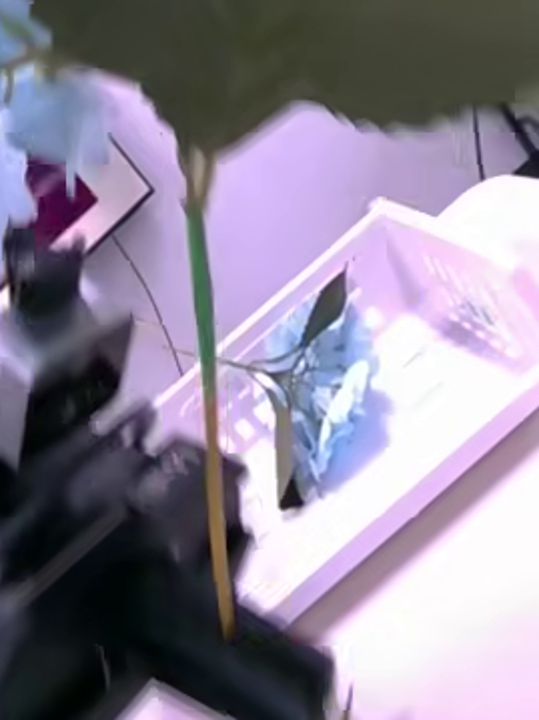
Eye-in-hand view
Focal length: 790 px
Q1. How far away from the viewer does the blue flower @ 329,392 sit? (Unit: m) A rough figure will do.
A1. 0.73

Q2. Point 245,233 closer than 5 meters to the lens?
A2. yes

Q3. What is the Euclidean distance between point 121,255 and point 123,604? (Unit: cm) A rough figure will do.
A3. 198

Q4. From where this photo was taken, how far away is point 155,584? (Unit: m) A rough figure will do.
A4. 0.24

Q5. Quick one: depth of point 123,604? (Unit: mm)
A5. 239

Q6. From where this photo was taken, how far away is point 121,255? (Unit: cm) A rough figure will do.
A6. 215

